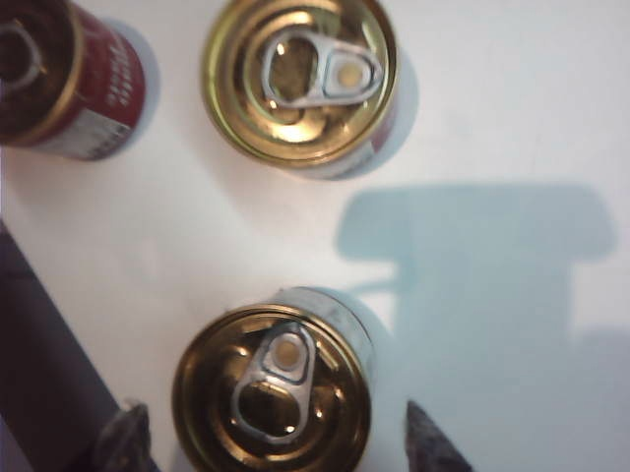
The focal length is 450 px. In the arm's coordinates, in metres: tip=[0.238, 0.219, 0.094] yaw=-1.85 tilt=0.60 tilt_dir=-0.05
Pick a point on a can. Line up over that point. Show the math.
Can: pixel (273, 390)
Where the gripper would land: (302, 376)
Gap right in the picture ≈ -0.008 m
Gap up in the picture ≈ -0.004 m
Picture right, in the arm's axes = (cos(yaw), sin(yaw)) = (cos(-1.85), sin(-1.85)) = (-0.276, -0.961)
Picture up, in the arm's axes = (-sin(yaw), cos(yaw)) = (0.961, -0.276)
Move = gap right * picture right + gap up * picture up = -0.008 * (-0.276, -0.961) + (-0.004) * (0.961, -0.276) = (-0.002, 0.009) m
New position = tip + move = (0.238, 0.219) + (-0.002, 0.009) = (0.236, 0.228) m
Distance to move = sqrt((-0.002)^2 + 0.009^2) = 0.009 m
Lined up to begin with (within 0.02 m)? 0.009 < 0.02, so yes
